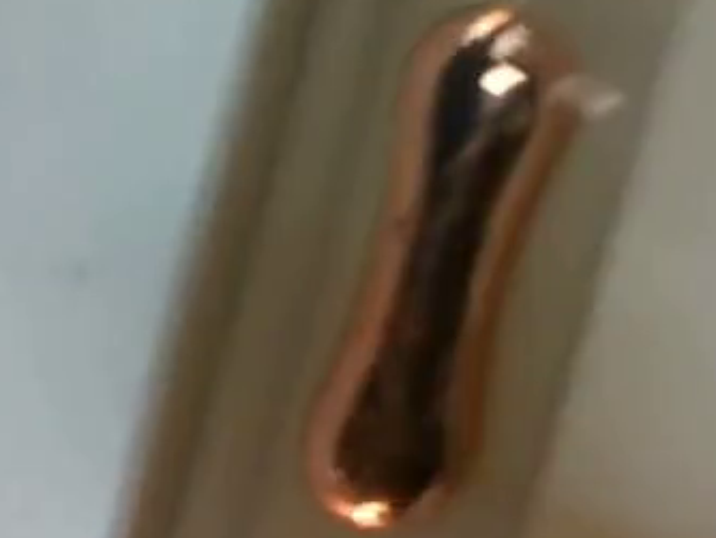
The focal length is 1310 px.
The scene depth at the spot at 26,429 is 43.9 centimetres.
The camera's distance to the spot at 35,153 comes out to 44.3 centimetres.
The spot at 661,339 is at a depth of 35.1 centimetres.
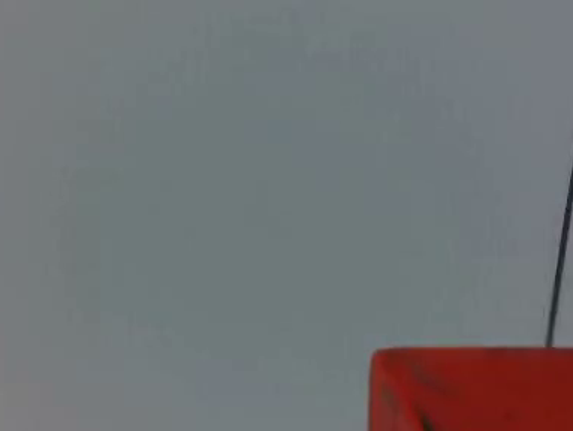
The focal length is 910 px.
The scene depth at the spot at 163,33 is 50.6 centimetres.
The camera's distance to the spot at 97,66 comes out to 51.3 centimetres.
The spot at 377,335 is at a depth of 51.6 centimetres.
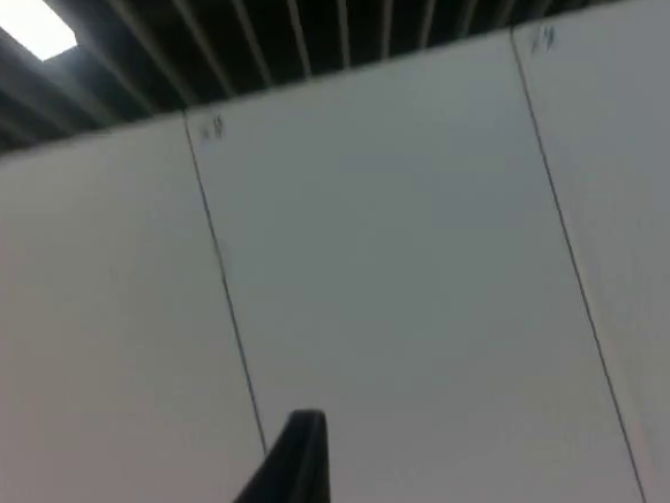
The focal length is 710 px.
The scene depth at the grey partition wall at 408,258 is 75.6 centimetres.
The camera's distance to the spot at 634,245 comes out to 76.3 centimetres.
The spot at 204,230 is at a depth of 77.1 centimetres.
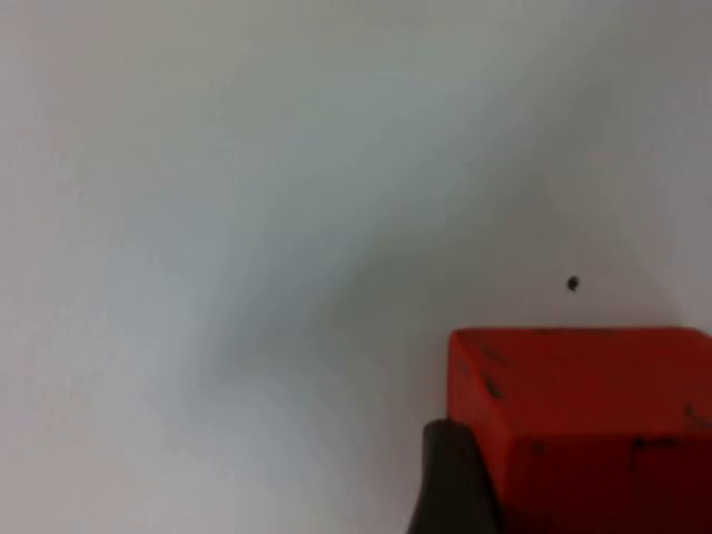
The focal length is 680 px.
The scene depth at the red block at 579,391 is 10.4 centimetres.
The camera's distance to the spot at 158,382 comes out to 13.2 centimetres.
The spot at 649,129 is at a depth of 12.6 centimetres.
